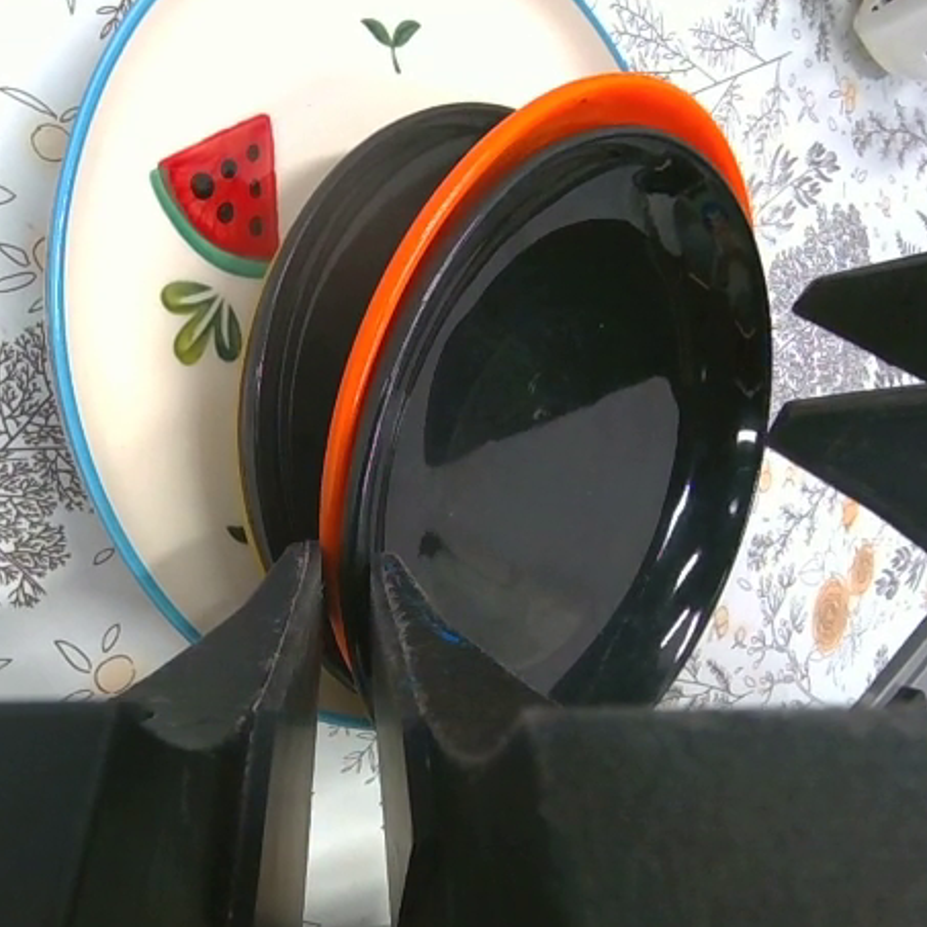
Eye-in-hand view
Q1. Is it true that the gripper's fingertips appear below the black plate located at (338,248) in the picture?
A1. Yes.

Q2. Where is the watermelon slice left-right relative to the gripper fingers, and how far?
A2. The off-center distance of the watermelon slice from the gripper centerline is 0.029 meters left.

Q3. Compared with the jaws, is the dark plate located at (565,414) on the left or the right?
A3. The lateral correction needed for the dark plate located at (565,414) is to the right.

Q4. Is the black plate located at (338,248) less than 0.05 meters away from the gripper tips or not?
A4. No

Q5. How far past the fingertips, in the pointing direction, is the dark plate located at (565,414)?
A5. Measured along the approach axis, the fingertips are short of the dark plate located at (565,414) by 0.058 meters.

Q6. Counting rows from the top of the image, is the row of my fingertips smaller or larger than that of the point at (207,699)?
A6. The row number is smaller for the fingertips.

